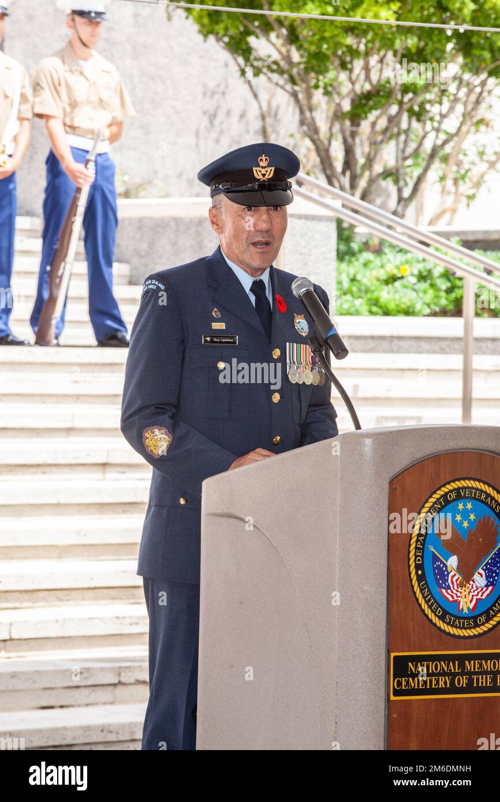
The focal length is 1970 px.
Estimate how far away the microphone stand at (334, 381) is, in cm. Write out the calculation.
Opposite edges: (312, 337), (361, 429)
Real size across the view: about 19.1 cm
Apparent size = sqrt((361 - 312)^2 + (429 - 337)^2) = 104 px
Depth = focal length * real size / apparent size = 1970 * 19.1 / 104 = 361.8 cm
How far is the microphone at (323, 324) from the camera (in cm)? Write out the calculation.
Opposite edges: (297, 277), (340, 360)
Real size across the view: about 17.1 cm
Apparent size = sqrt((340 - 297)^2 + (360 - 277)^2) = 93 px
Depth = focal length * real size / apparent size = 1970 * 17.1 / 93 = 362.2 cm
